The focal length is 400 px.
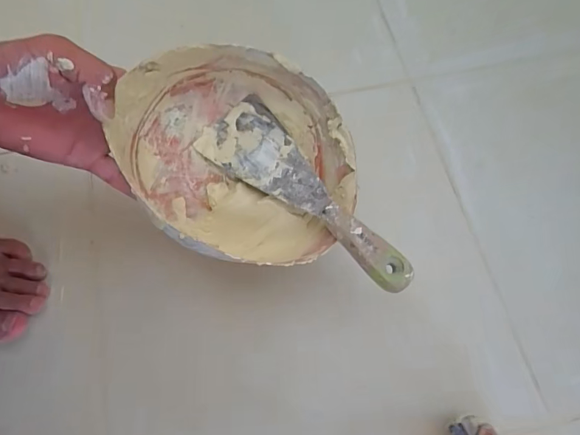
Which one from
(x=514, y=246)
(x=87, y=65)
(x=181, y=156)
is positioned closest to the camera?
(x=87, y=65)

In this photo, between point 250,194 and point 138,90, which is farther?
point 250,194

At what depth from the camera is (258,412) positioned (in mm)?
382

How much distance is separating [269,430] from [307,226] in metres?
0.200

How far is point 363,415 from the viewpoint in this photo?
370 mm

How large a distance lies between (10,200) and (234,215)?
0.287 metres

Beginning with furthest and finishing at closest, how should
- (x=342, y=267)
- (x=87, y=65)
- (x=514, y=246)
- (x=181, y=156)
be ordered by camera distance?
(x=514, y=246) > (x=342, y=267) > (x=181, y=156) > (x=87, y=65)

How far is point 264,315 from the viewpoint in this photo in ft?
1.340

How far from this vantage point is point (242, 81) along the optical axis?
344mm

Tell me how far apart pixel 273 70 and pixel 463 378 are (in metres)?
0.346

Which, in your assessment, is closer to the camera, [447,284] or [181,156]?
[181,156]

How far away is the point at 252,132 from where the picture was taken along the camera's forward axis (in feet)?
1.108

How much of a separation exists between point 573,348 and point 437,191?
8.22 inches

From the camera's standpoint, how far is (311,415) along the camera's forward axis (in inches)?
14.87

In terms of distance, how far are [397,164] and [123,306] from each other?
33.7cm

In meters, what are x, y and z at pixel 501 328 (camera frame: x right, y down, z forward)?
(0.224, 0.117, 0.422)

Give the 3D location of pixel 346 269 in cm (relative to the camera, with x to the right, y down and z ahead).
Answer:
(5.6, 5.2, 39.9)

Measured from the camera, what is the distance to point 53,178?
0.450 metres

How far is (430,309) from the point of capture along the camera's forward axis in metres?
0.422

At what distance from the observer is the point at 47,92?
0.259 m

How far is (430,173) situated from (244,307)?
26.3 cm

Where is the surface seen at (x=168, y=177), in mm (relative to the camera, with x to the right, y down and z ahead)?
(-98, -33, 319)
